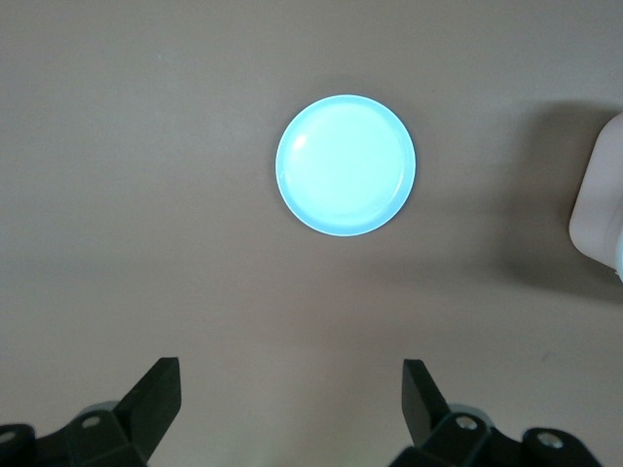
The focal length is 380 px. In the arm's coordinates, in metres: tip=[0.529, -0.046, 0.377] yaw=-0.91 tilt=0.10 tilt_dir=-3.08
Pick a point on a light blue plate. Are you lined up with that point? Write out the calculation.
Light blue plate: pixel (345, 165)
Where the gripper would land: (321, 236)
Gap right in the picture ~ 0.035 m
Gap up in the picture ~ 0.098 m
Picture right, in the arm's axes = (cos(yaw), sin(yaw)) = (cos(-0.91), sin(-0.91)) = (0.614, -0.790)
Picture up, in the arm's axes = (-sin(yaw), cos(yaw)) = (0.790, 0.614)
Move = gap right * picture right + gap up * picture up = 0.035 * (0.614, -0.790) + 0.098 * (0.790, 0.614) = (0.099, 0.033) m
Goal = tip + move = (0.529, -0.046) + (0.099, 0.033) = (0.628, -0.013) m
Distance to move = sqrt(0.099**2 + 0.033**2) = 0.104 m
Lined up (within 0.02 m)? 0.104 >= 0.02, so no
